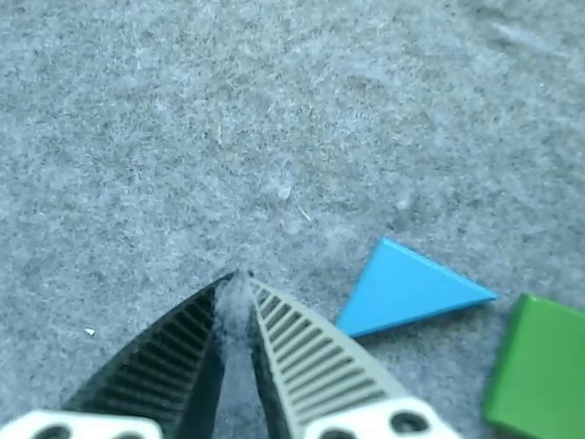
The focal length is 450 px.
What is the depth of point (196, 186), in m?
0.153
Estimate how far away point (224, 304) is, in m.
0.121
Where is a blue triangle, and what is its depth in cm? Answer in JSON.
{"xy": [402, 288], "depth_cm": 12.5}
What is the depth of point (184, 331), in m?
0.108
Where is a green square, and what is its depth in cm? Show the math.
Pixel: (535, 399)
Endpoints: (531, 437), (573, 310)
Size in the image = sqrt((573 - 531)**2 + (437 - 310)**2) = 134 px
True size ~ 3.4 cm
Depth = focal length * true size / size in the image = 450 * 3.4 / 134 = 11.4 cm
